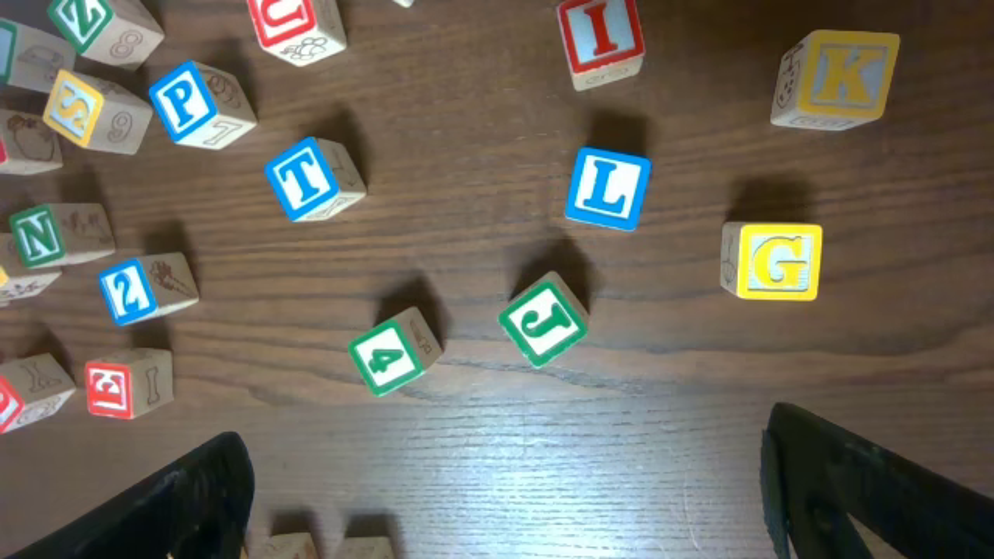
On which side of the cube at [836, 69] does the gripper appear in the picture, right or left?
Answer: left
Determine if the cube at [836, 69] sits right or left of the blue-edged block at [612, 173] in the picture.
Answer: right
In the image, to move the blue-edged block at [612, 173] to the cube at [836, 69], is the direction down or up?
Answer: up
